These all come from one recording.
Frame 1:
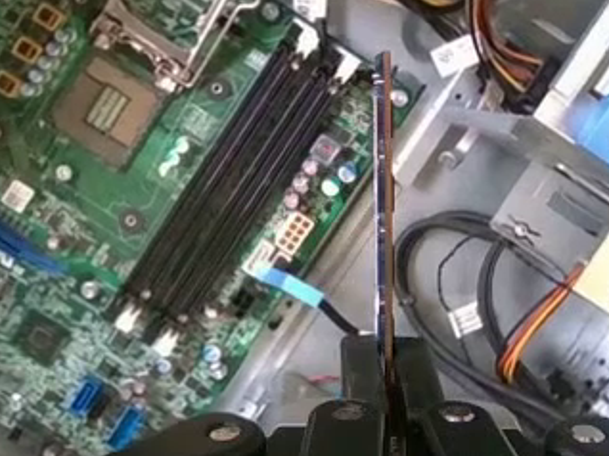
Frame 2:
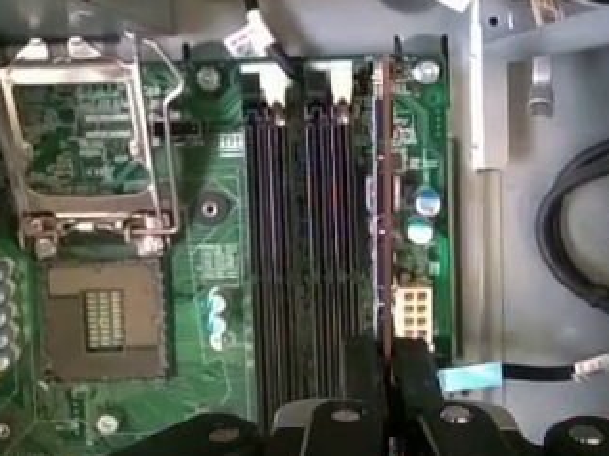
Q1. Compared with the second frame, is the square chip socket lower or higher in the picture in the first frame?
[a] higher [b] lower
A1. a

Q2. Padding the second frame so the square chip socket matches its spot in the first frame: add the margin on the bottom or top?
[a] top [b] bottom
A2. b

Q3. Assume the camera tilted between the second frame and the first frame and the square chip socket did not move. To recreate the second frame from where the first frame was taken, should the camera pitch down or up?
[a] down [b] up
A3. b

